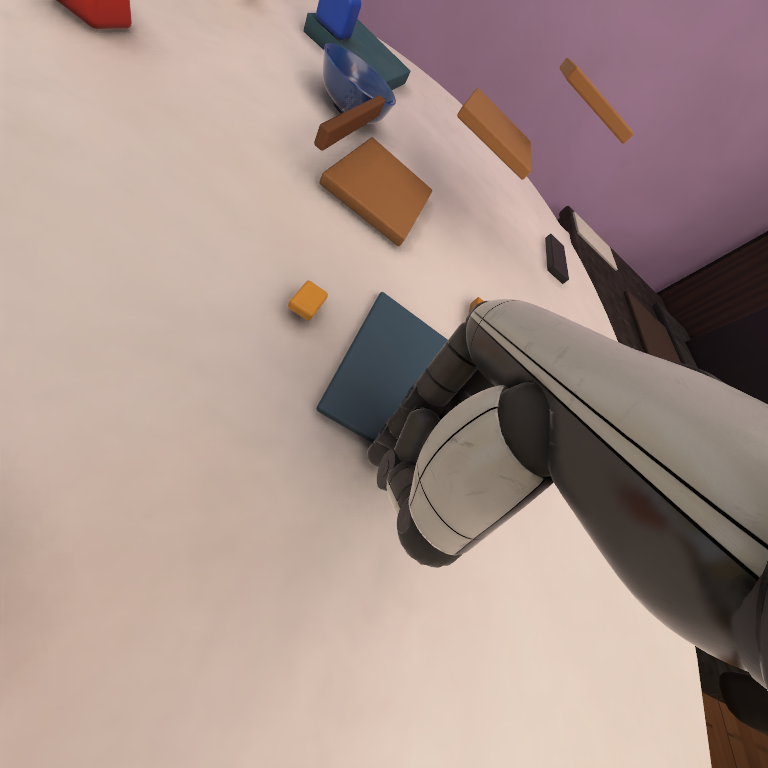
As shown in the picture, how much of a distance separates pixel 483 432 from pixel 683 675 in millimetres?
452

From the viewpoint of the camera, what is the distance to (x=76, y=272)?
0.631ft

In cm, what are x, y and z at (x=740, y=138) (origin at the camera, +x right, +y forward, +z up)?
(119.5, 102.4, 82.3)

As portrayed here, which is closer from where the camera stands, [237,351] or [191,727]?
[191,727]

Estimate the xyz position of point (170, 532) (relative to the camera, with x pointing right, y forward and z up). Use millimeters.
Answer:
(-113, 161, -78)

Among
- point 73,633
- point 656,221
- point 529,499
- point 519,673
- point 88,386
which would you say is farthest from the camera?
point 656,221

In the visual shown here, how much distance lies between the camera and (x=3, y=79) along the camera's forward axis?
8.79 inches

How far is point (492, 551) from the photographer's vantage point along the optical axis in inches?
10.29

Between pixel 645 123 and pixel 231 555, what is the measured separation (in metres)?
1.67

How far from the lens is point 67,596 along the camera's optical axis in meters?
0.14

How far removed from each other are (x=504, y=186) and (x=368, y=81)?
426mm

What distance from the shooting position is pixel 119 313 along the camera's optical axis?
0.20m

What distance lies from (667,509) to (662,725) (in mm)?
400

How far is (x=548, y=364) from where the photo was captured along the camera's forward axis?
0.10m

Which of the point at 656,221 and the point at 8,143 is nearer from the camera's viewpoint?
the point at 8,143

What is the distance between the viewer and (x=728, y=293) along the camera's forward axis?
1152mm

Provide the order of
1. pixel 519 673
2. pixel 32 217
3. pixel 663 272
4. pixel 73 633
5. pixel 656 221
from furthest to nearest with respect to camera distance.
pixel 663 272
pixel 656 221
pixel 519 673
pixel 32 217
pixel 73 633

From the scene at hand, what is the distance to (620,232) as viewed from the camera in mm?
1312

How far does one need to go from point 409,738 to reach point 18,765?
173 mm

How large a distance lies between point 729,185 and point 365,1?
1448 millimetres

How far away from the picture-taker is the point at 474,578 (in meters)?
0.24

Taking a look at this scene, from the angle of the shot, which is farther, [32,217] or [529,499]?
[32,217]

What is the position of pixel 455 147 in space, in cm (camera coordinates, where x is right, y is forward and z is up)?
(16.5, 70.6, 54.6)
